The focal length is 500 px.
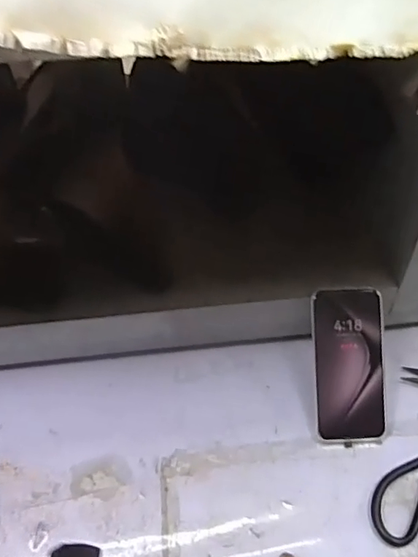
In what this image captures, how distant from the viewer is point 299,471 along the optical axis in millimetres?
496

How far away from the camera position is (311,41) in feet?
0.88

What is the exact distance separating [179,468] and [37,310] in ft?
0.74

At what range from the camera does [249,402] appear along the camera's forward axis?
55.1cm

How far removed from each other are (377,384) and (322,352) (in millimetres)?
68

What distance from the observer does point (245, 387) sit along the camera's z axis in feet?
1.86

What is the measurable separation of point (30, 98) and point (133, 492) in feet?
1.83

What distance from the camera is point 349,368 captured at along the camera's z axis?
0.51 m

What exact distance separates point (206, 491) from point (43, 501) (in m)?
0.16

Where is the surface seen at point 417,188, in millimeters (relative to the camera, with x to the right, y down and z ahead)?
(207, -86, 475)

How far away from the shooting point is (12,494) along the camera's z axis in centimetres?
50.6

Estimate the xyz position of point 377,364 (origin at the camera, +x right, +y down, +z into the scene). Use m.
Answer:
(0.184, 0.095, 0.514)

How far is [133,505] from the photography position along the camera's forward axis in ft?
1.61

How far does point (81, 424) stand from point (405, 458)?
1.151 ft

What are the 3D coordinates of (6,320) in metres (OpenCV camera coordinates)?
(-0.205, 0.047, 0.543)

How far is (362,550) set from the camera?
43.7 cm

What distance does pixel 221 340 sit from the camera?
56.6 cm
